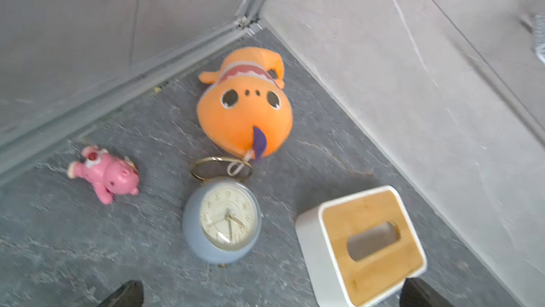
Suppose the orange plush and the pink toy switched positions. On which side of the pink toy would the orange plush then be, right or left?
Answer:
left
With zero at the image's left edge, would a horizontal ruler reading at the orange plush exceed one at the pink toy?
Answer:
yes
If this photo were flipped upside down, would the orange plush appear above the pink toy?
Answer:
no
